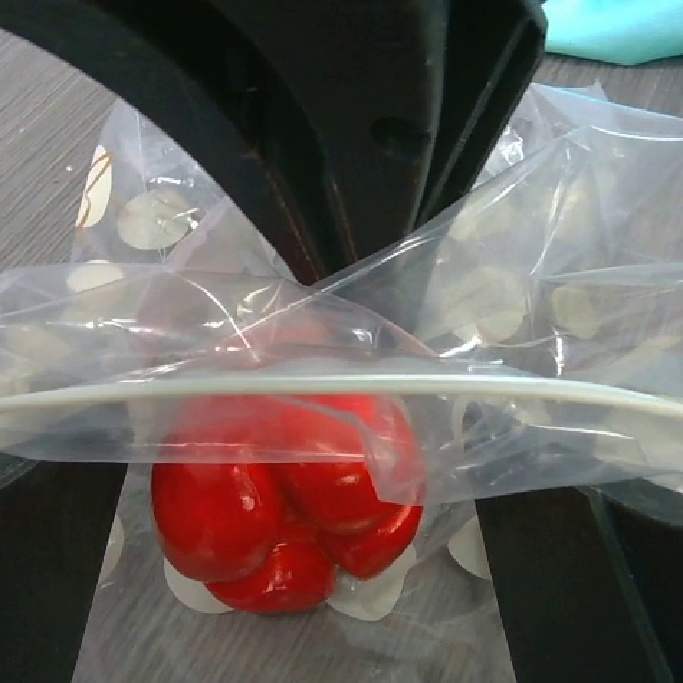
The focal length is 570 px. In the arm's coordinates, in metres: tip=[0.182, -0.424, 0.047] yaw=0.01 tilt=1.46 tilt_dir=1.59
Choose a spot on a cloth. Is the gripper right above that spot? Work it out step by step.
Cloth: pixel (619, 32)
Going straight down, the gripper lands at: (307, 452)
Gap right in the image ≈ 0.136 m
Gap up in the image ≈ 0.176 m
Image right, in the arm's axes = (cos(yaw), sin(yaw)) = (cos(0.01), sin(0.01)) = (1.000, 0.010)
Image up, in the arm's axes = (-sin(yaw), cos(yaw)) = (-0.010, 1.000)
Move = gap right × image right + gap up × image up = 0.136 × (1.000, 0.010) + 0.176 × (-0.010, 1.000) = (0.134, 0.177) m
Target = tip + move = (0.182, -0.424) + (0.134, 0.177) = (0.316, -0.247) m
Length of the move = √(0.134² + 0.177²) = 0.222 m
Lined up (within 0.02 m)? 0.222 ≥ 0.02, so no
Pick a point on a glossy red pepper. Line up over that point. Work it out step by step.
Glossy red pepper: pixel (262, 531)
Going straight down, the gripper lands at: (307, 452)
Gap right in the image ≈ -0.006 m
Gap up in the image ≈ -0.033 m
Image right, in the arm's axes = (cos(yaw), sin(yaw)) = (cos(0.01), sin(0.01)) = (1.000, 0.010)
Image up, in the arm's axes = (-sin(yaw), cos(yaw)) = (-0.010, 1.000)
Move = gap right × image right + gap up × image up = -0.006 × (1.000, 0.010) + (-0.033) × (-0.010, 1.000) = (-0.006, -0.033) m
Target = tip + move = (0.182, -0.424) + (-0.006, -0.033) = (0.176, -0.457) m
Length of the move = √((-0.006)² + (-0.033)²) = 0.034 m
Lined up before moving (within 0.02 m)? 0.034 ≥ 0.02, so no
